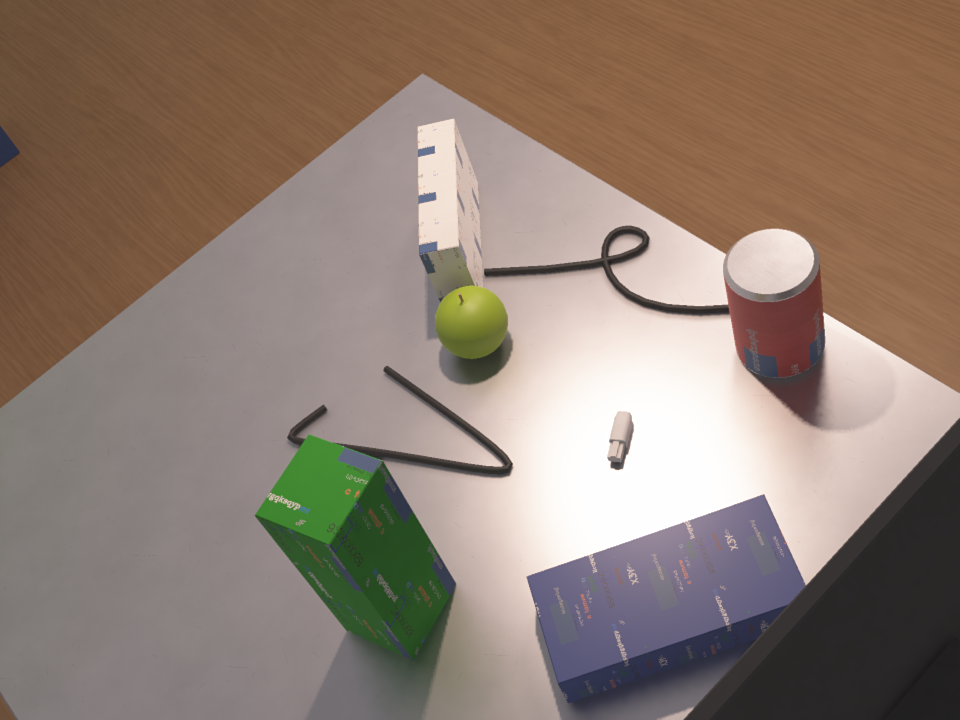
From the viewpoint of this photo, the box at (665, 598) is 92.2 cm away.
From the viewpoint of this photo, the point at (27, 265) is 239.4 cm away.
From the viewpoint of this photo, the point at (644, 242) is 117.0 cm away.
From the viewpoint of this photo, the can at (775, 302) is 97.0 cm away.
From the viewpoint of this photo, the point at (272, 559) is 107.6 cm away.
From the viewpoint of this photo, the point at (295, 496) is 87.1 cm away.
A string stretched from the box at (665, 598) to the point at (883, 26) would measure 156.8 cm.
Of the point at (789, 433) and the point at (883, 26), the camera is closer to the point at (789, 433).
